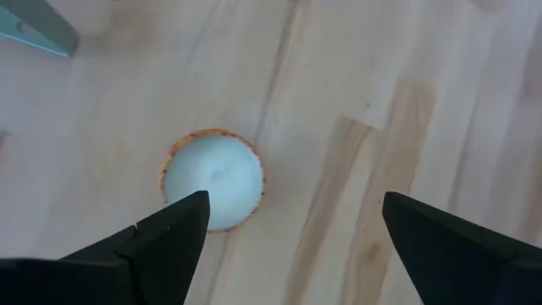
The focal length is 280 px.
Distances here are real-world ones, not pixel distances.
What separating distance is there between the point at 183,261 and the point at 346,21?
205 millimetres

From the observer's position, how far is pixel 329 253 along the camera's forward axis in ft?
0.715

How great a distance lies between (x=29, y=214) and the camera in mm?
162

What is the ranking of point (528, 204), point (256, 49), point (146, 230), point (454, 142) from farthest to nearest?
point (528, 204) → point (454, 142) → point (256, 49) → point (146, 230)

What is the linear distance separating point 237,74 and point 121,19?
3.10 inches

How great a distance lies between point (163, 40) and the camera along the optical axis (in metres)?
0.177

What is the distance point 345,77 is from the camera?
0.701 feet

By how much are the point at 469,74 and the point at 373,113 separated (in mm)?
109

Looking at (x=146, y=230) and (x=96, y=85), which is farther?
(x=96, y=85)

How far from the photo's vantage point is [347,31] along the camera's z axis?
212mm

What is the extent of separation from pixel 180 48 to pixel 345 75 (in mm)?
122

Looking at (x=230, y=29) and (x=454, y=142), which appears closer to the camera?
(x=230, y=29)

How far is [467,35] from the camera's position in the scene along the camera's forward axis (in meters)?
0.245

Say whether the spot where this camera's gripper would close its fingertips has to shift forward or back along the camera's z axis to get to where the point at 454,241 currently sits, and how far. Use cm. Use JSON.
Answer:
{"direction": "back", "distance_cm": 3.8}

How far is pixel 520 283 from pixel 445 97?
22.8 cm

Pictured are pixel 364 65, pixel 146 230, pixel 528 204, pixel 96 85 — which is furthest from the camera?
pixel 528 204

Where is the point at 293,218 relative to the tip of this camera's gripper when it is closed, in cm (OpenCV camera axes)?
(0.5, 2.9, 9.9)

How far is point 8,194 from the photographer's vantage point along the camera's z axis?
0.520 ft

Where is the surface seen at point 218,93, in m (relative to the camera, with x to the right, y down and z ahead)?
(-0.037, -0.042, 0.188)

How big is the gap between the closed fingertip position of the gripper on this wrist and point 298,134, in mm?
102

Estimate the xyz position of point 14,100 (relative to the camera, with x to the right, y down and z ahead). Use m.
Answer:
(-0.149, -0.032, 0.157)

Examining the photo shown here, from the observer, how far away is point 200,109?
18.5cm

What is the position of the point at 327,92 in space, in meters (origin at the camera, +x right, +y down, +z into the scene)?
(0.041, -0.048, 0.210)

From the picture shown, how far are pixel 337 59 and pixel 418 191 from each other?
0.134m

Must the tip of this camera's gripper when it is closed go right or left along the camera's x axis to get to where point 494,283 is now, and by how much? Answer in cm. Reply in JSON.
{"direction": "right", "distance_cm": 3.9}

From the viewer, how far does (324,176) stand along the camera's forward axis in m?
0.213

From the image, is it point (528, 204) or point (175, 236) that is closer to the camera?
point (175, 236)
